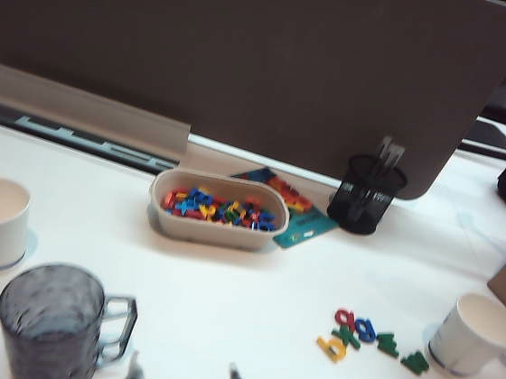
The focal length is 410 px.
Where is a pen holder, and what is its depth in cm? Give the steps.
Location: (366, 194)
Edge pixels: (346, 229), (381, 165)
Apparent size = sqrt((381 - 346)^2 + (229 - 165)^2) = 73 px
Real size: about 11.3 cm
Depth = focal length * real size / apparent size = 410 * 11.3 / 73 = 63.5 cm
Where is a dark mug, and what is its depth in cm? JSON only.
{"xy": [51, 329], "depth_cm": 39.2}
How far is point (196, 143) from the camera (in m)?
0.756
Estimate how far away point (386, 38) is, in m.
0.576
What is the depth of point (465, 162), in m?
0.979
